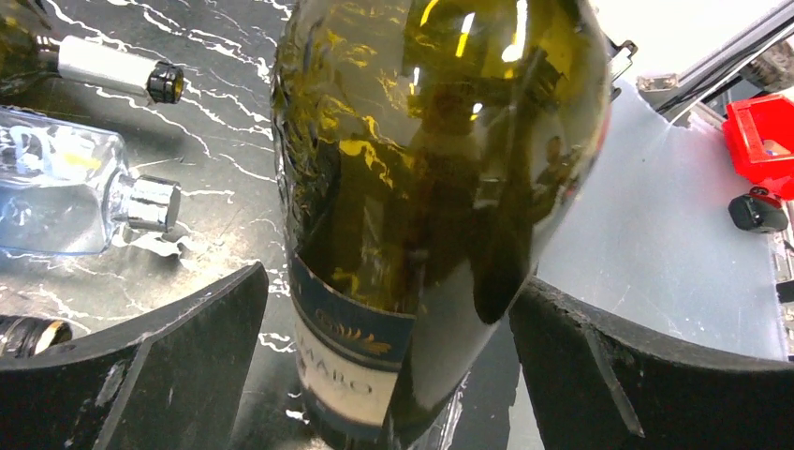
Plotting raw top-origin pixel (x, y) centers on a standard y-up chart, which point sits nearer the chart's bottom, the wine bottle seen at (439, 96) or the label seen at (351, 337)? the wine bottle
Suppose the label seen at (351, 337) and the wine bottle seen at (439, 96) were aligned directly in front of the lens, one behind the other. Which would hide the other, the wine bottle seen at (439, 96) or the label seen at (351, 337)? the wine bottle
